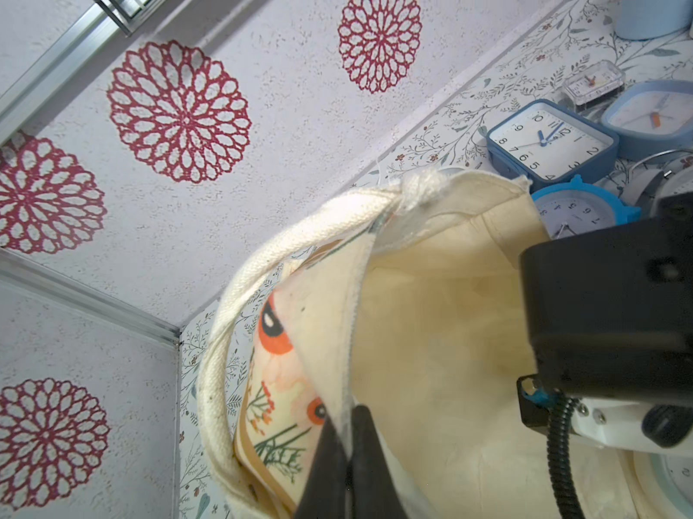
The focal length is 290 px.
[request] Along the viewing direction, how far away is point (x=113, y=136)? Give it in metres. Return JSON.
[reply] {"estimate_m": 0.453}
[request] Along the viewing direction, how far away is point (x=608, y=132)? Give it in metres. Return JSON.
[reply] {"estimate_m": 0.345}
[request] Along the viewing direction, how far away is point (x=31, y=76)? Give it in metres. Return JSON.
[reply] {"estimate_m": 0.377}
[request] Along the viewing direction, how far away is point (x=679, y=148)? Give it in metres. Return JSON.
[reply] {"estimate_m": 0.316}
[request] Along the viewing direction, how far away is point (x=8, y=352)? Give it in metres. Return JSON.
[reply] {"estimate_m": 0.449}
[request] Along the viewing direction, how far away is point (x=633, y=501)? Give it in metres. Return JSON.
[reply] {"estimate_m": 0.199}
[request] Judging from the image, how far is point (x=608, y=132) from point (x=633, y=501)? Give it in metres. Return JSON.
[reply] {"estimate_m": 0.358}
